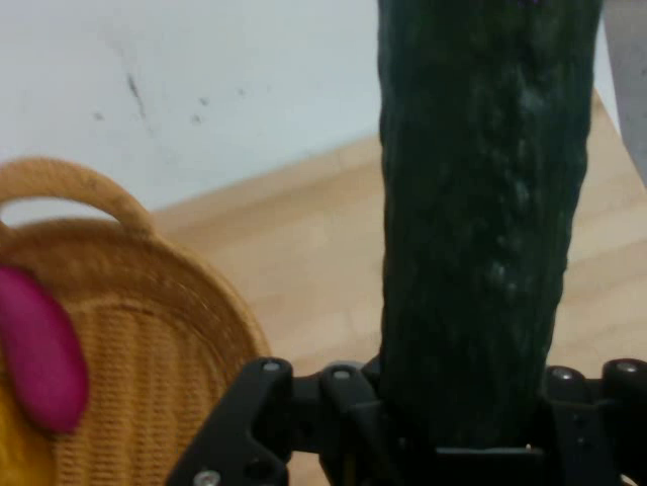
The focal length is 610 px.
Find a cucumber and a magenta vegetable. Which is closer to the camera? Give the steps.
Cucumber: at (486, 80), depth ≈ 9.2 cm
Magenta vegetable: at (41, 348), depth ≈ 38.0 cm
Compare the depths: 9.2 < 38.0
Answer: cucumber
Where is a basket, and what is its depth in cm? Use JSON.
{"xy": [167, 333], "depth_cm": 42.5}
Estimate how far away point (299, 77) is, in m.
0.48
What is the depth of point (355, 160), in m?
0.46
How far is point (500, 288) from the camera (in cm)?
10.4
